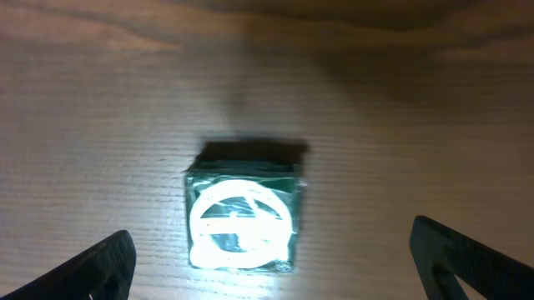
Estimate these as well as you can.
Along the approach direction, how far is the dark green shrink-wrapped box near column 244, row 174 past the fingertips?
Answer: 55 mm
Can you see if the dark green shrink-wrapped box is left of the fingertips?
Answer: yes
